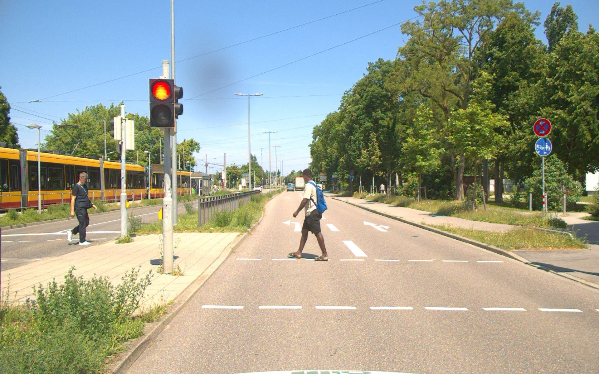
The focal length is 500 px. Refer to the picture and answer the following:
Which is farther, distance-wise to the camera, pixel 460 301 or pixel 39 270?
pixel 39 270

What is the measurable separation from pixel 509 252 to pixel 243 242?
21.1ft

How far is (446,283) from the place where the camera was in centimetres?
794

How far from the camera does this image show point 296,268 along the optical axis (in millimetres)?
9076

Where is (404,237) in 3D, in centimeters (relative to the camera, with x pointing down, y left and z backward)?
(149, -291, -1460)

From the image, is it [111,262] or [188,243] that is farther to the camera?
[188,243]

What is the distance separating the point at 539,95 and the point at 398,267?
29117 mm

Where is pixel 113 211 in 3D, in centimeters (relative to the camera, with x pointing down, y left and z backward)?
(159, 1174, -3096)

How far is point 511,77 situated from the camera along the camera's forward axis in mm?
36634

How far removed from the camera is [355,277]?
8.32 meters

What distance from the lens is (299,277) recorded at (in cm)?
827

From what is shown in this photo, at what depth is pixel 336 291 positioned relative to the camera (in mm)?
7128

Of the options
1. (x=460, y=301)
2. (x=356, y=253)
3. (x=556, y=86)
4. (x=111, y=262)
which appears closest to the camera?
(x=460, y=301)

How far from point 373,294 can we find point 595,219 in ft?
51.1

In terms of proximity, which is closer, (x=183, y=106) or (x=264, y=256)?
(x=183, y=106)

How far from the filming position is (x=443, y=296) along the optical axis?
6.94 m

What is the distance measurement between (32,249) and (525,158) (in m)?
27.9

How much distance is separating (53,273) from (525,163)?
29.0 meters

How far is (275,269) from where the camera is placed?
9102 mm

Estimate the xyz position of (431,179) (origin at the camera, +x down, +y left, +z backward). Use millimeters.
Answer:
(-389, -10934, -43441)

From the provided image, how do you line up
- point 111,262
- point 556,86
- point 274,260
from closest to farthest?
point 111,262, point 274,260, point 556,86

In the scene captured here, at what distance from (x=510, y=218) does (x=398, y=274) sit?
36.9 feet

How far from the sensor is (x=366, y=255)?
35.8 feet
